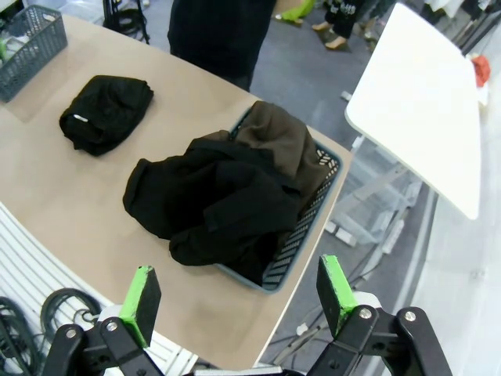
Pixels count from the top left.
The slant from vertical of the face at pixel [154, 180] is 50 deg.
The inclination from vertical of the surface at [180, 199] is 65 deg.
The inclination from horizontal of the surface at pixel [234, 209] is 10 deg.
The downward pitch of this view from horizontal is 66 deg.
